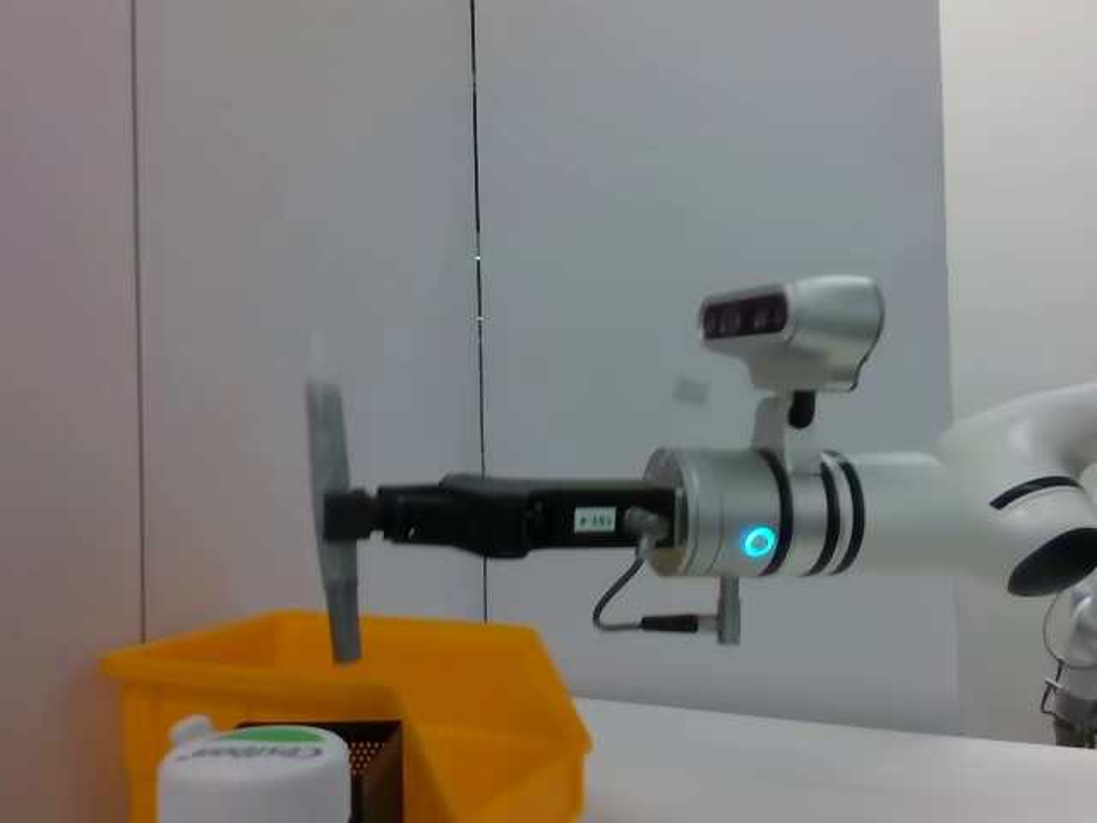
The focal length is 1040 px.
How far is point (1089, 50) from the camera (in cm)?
225.3
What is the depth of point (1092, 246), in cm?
224.5
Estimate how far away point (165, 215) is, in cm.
61.0
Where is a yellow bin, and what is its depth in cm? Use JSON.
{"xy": [497, 741], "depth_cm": 58.1}
